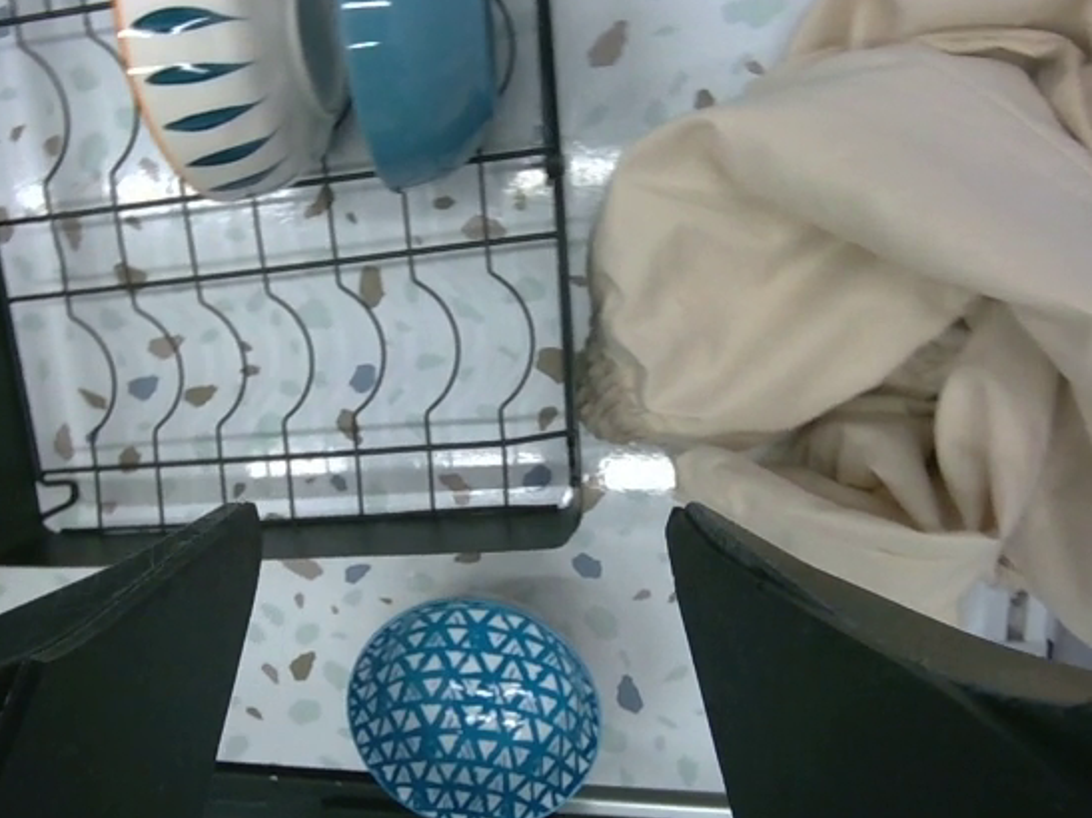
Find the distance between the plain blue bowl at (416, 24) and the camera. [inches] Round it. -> 10 inches.
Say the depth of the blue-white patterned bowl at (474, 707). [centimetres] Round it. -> 41 centimetres.
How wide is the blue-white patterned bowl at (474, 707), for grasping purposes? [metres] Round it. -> 0.12 metres.
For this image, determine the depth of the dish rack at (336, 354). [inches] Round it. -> 16 inches.
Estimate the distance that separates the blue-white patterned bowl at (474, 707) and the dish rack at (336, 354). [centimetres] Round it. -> 20 centimetres.
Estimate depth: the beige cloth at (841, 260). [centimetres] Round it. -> 29 centimetres.
